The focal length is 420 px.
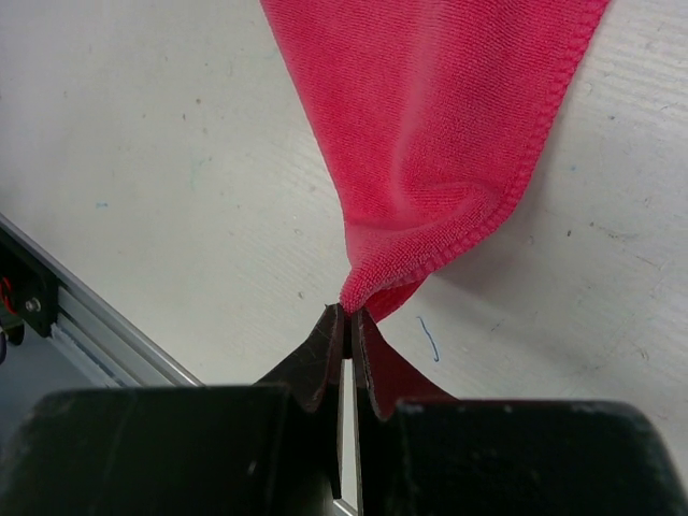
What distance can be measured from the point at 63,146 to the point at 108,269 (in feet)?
0.316

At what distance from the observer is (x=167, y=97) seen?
246 mm

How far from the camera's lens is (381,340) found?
112 millimetres

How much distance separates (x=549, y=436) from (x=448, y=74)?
152 millimetres

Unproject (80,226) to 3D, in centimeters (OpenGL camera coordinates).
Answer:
(-21.6, 3.0, -33.1)

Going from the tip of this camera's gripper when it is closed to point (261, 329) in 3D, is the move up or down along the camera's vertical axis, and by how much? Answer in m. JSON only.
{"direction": "down", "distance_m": 0.021}

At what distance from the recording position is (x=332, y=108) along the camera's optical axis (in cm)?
18.8

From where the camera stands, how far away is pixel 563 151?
0.501 feet

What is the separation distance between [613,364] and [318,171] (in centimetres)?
15.2

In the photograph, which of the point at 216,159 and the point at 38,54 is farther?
the point at 38,54

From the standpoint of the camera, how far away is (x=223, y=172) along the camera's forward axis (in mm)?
239

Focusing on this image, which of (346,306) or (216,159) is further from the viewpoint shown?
(216,159)

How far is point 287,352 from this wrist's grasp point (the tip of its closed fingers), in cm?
11.4

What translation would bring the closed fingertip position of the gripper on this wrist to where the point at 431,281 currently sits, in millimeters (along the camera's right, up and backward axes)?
(37, 10, -43)

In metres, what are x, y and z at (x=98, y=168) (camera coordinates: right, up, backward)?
(-0.181, 0.069, -0.298)

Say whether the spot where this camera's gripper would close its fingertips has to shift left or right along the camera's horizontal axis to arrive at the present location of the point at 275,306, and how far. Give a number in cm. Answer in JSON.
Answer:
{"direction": "left", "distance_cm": 4.3}

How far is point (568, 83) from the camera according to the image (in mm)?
145

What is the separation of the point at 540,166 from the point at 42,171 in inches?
14.55

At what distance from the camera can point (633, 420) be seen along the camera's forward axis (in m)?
0.033

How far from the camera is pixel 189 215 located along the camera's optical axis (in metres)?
0.263

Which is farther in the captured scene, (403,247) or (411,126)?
(411,126)

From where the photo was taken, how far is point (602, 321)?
16.2 centimetres

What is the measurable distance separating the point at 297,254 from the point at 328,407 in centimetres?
16.4

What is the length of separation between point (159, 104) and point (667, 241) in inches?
10.34

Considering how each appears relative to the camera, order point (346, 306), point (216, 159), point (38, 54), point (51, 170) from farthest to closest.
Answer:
point (51, 170) → point (38, 54) → point (216, 159) → point (346, 306)

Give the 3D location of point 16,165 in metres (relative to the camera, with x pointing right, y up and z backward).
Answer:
(-0.286, 0.085, -0.356)

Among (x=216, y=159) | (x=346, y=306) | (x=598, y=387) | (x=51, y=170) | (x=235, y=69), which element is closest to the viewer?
(x=346, y=306)
